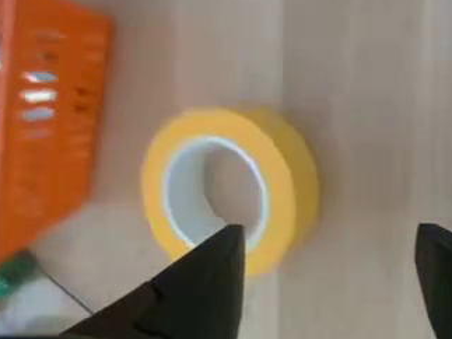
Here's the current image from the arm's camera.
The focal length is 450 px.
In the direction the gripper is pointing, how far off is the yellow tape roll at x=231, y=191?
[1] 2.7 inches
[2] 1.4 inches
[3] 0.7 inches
[1]
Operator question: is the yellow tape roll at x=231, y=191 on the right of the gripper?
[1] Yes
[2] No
[2]
